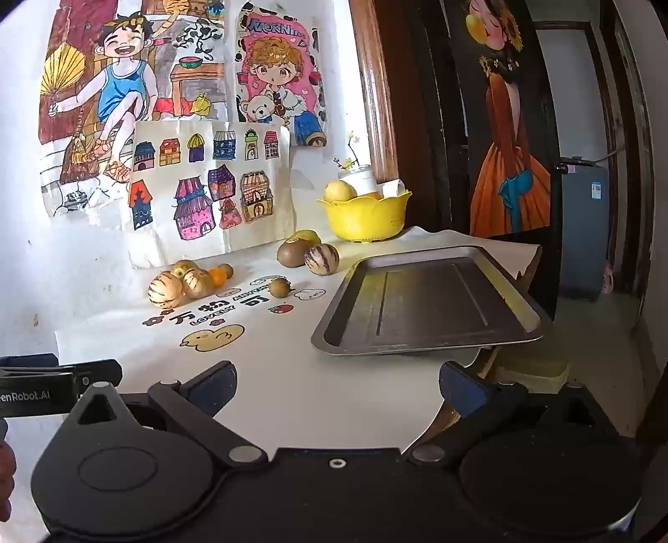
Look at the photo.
[request] What's the z-distance of the spot at pixel <492, 128> from the camera?
[reply] 0.932 m
[request] Measure the spot at pixel <403, 472> to the spot at pixel <192, 311>, straight line.
[reply] 0.397 m
[request] Roughly how much farther back than the spot at pixel <124, 335> is the spot at pixel <192, 311>?
[reply] 0.063 m
[request] What's the length of the vector from the spot at pixel <427, 28> to the spot at pixel <124, 335>?
[reply] 1.121 m
